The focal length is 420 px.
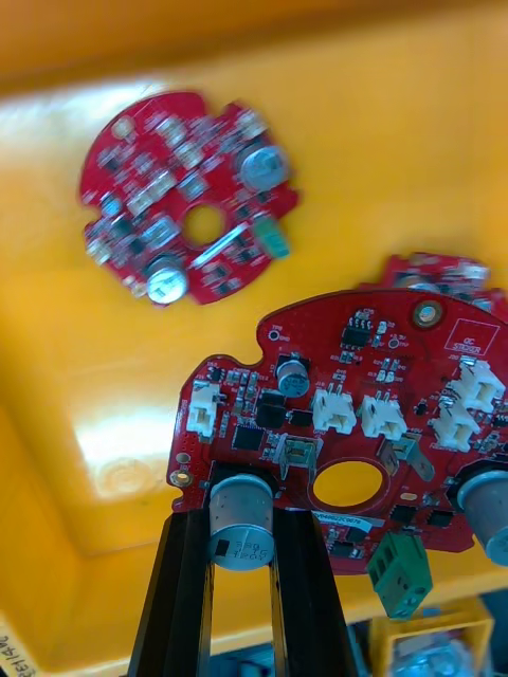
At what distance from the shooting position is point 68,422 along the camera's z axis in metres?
0.23

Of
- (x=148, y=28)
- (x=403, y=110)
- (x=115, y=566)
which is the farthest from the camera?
(x=115, y=566)

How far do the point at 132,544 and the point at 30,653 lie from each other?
7.6cm

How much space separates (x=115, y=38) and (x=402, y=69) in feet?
0.38

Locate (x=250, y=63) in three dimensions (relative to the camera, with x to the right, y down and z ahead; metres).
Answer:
(0.003, -0.107, 0.166)

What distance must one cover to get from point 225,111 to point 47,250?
0.327 feet

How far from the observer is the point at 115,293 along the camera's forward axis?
0.658 ft

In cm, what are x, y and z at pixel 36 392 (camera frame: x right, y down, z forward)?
(-11.0, 3.4, 21.9)

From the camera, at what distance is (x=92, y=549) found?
0.27 metres

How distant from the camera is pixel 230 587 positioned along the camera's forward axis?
0.24 meters

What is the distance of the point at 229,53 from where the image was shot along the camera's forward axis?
6.45 inches

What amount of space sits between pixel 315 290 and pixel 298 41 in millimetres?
107

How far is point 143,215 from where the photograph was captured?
176 millimetres

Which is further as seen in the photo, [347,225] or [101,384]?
[101,384]

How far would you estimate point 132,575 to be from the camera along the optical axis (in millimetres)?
256

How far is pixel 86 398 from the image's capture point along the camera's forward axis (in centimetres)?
22.3

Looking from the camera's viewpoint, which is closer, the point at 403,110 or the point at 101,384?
the point at 403,110
